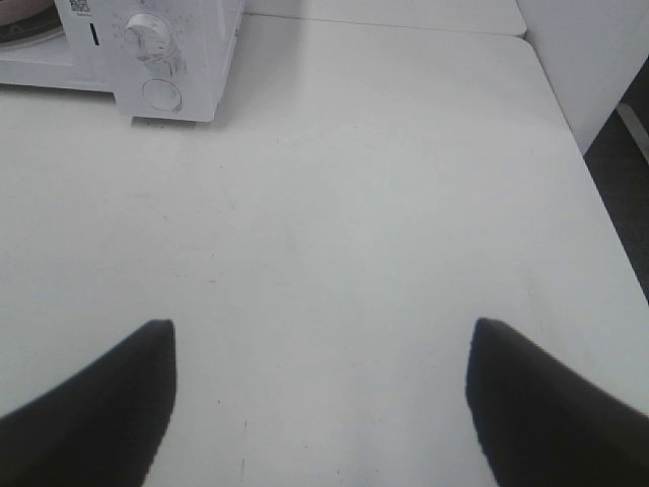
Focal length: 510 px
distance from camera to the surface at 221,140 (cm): 51.7
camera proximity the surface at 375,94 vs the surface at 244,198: surface at 244,198
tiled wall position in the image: not visible
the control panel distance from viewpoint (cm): 45.6
